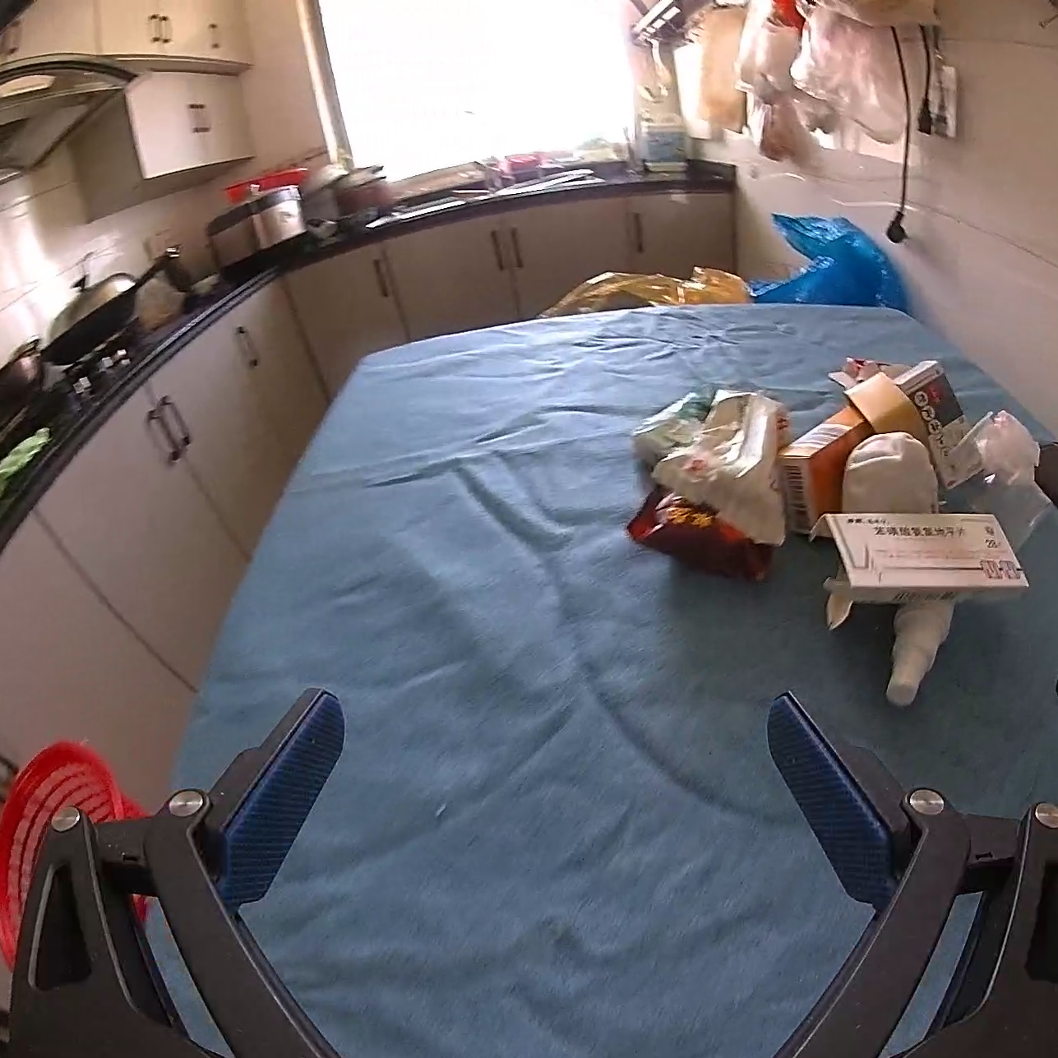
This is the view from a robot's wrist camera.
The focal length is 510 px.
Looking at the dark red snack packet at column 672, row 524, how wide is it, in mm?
29 mm
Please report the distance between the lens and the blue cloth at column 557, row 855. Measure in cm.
16.3 cm
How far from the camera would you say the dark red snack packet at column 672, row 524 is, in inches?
9.4 in
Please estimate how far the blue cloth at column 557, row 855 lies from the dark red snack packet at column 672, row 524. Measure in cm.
15.6 cm
